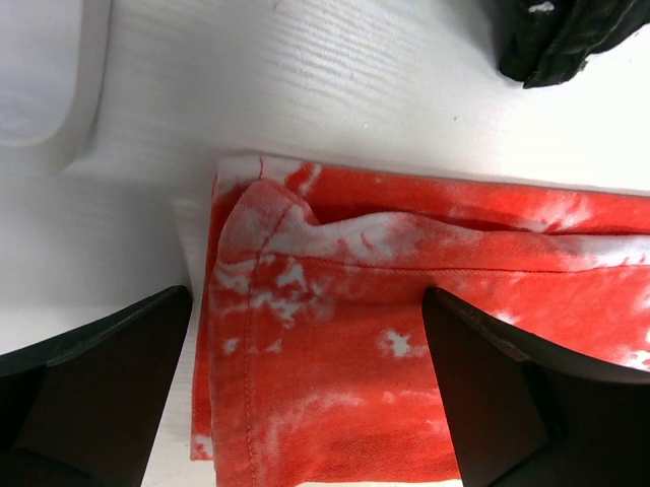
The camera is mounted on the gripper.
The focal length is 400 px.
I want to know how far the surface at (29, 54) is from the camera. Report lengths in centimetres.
9.4 centimetres
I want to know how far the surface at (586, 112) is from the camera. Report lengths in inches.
5.9 inches
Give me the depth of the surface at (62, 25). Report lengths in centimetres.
9.4 centimetres
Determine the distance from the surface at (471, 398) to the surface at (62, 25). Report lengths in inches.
5.4 inches
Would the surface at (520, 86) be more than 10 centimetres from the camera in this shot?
Yes
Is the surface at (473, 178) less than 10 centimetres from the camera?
No
